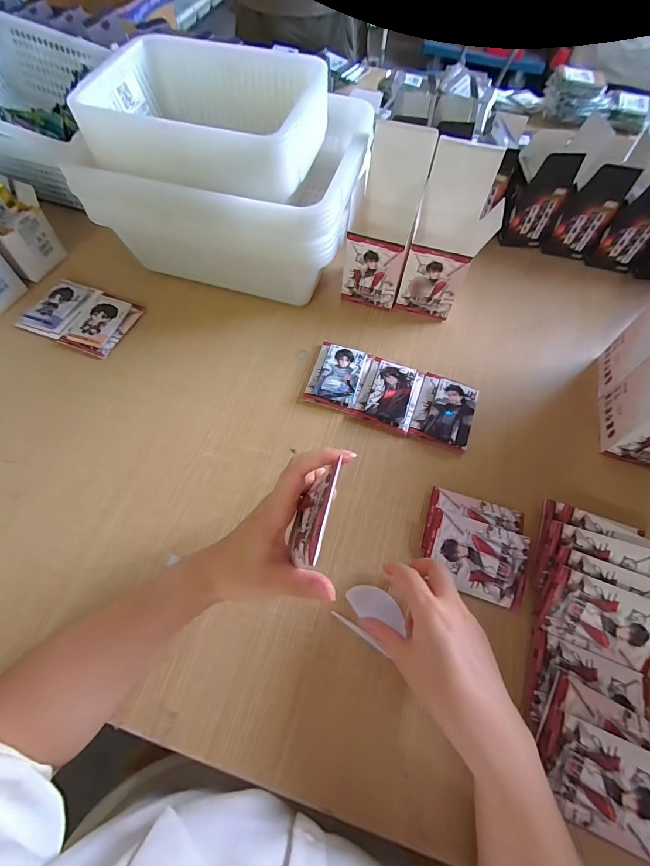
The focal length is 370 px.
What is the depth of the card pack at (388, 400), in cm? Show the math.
Endpoints: (398, 363), (376, 424)
Actual size ≈ 8.4 cm
Size in pixels = √((398 - 376)² + (424 - 363)²) = 65 px
Distance = focal length · actual size / size in pixels = 370 · 8.4 / 65 = 47.8 cm
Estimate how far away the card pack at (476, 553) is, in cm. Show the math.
Endpoints: (422, 543), (524, 574)
Actual size ≈ 10.9 cm
Size in pixels = √((524 - 422)² + (574 - 543)²) = 107 px
Distance = focal length · actual size / size in pixels = 370 · 10.9 / 107 = 37.7 cm
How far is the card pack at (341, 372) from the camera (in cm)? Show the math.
Endpoints: (346, 347), (325, 405)
Actual size ≈ 8.2 cm
Size in pixels = √((346 - 325)² + (405 - 347)²) = 62 px
Distance = focal length · actual size / size in pixels = 370 · 8.2 / 62 = 48.9 cm
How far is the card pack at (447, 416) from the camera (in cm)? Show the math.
Endpoints: (452, 381), (434, 442)
Actual size ≈ 8.2 cm
Size in pixels = √((452 - 434)² + (442 - 381)²) = 64 px
Distance = focal length · actual size / size in pixels = 370 · 8.2 / 64 = 47.4 cm
